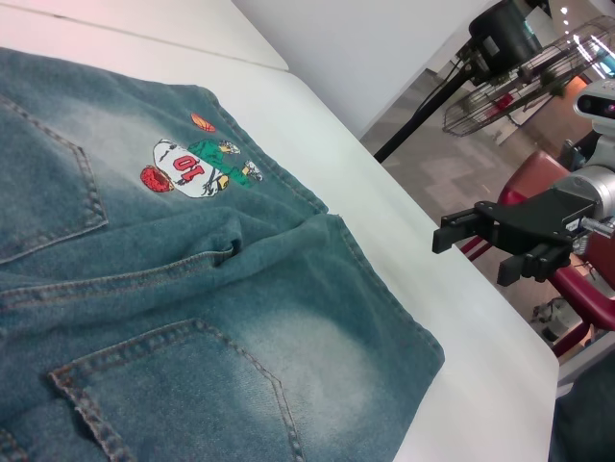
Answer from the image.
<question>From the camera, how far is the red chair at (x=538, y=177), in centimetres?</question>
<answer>164.3 centimetres</answer>
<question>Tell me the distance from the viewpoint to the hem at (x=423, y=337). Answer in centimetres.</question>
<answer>56.2 centimetres</answer>
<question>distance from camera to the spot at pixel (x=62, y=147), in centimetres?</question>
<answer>38.7 centimetres</answer>
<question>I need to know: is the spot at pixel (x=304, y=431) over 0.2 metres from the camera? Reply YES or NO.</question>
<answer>YES</answer>
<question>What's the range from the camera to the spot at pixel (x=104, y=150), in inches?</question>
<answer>16.5 inches</answer>
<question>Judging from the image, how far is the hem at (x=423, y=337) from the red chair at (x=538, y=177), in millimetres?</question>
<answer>1237 millimetres</answer>
